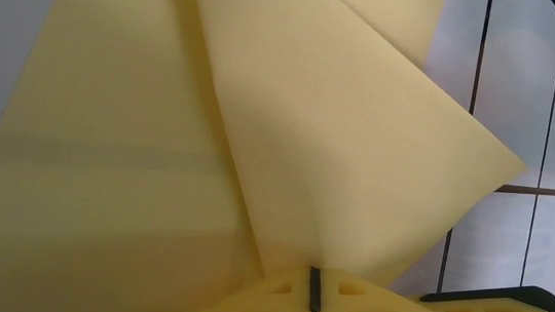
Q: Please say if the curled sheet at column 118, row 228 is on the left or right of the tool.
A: Pretty sure it's left.
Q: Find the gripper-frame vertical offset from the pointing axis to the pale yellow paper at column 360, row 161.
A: The gripper should go 2.3 centimeters up.
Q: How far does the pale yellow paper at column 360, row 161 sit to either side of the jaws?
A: Estimate: 1.1 centimeters right.
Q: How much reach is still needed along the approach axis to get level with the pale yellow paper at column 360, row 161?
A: 1.8 centimeters forward.
